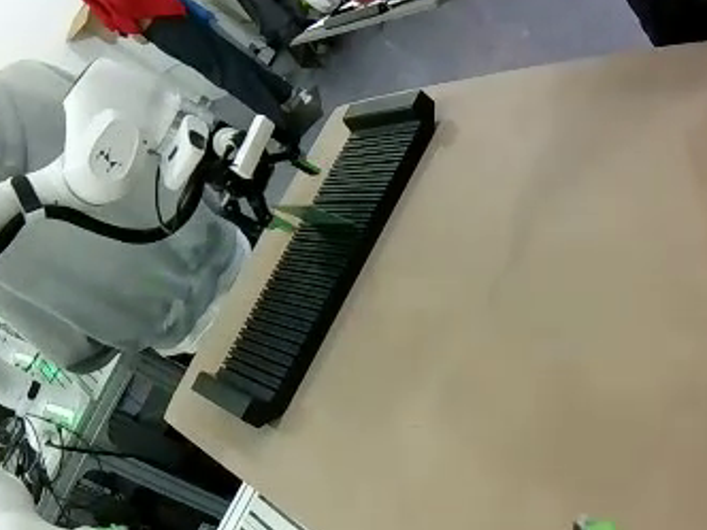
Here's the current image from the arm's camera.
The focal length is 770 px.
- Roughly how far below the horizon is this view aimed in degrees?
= 29
